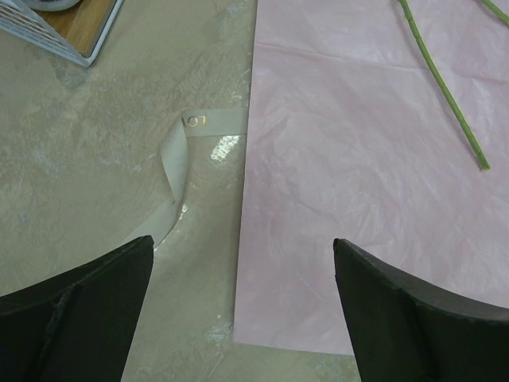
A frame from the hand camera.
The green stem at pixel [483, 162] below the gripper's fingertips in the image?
No.
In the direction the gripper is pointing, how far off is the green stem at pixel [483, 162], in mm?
About 140 mm.
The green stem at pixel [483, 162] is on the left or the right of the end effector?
Right.
